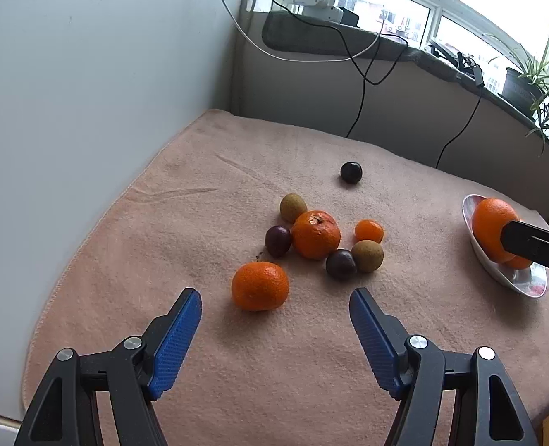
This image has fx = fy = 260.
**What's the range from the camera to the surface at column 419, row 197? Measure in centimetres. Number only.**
30.3

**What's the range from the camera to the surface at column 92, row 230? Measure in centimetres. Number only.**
17.7

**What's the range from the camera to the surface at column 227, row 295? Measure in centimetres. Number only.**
17.2

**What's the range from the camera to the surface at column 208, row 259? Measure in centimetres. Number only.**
19.1

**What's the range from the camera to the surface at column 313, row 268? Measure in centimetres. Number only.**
19.8

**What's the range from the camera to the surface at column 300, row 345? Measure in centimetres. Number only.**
15.2

